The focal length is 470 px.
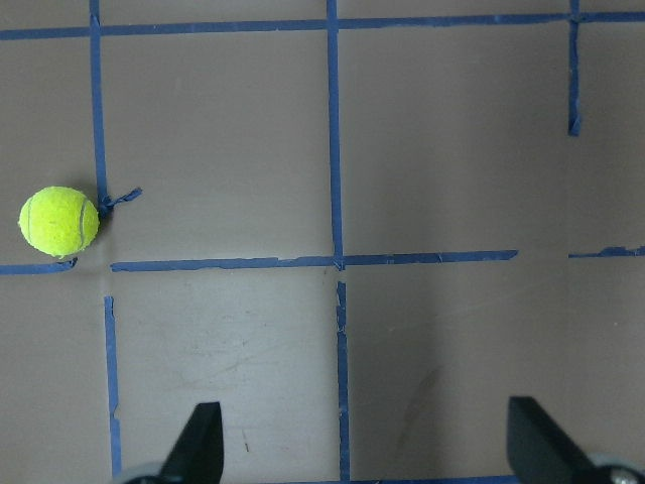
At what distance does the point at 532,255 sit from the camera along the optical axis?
48.3 cm

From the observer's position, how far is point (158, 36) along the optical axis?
47.0 cm

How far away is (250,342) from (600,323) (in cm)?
36.6

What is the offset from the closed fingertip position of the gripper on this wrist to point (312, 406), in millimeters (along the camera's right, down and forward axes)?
(-27, 116, 331)

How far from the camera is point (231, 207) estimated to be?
479 mm

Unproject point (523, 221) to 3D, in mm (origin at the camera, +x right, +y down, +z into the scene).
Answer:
(203, -20, 481)

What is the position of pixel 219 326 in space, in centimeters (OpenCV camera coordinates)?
(-11.2, 8.9, 48.6)

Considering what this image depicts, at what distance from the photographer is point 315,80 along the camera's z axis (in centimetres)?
47.3

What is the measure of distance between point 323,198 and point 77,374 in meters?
0.317

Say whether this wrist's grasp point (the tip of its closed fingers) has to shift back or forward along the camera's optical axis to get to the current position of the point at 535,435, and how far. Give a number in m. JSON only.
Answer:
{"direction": "back", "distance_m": 0.035}

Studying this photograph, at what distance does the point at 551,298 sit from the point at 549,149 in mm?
154

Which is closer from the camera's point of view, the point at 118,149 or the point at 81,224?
the point at 81,224

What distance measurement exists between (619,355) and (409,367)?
0.221 meters

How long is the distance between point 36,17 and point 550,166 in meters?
0.544

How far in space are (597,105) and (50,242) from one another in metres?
0.549

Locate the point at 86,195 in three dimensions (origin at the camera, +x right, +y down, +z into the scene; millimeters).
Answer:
(-247, -47, 478)

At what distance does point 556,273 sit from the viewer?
48.4 centimetres

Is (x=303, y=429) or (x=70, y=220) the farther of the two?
(x=303, y=429)

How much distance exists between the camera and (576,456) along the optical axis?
11.1 centimetres

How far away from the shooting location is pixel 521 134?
1.563ft

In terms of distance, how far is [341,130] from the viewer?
0.476 m

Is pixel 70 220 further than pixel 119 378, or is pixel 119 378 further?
pixel 119 378

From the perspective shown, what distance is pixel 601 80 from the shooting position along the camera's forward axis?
1.554 ft

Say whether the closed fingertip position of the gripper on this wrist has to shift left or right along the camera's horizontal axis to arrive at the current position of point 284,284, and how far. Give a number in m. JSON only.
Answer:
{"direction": "left", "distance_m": 0.056}

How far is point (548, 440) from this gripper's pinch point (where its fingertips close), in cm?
6.2
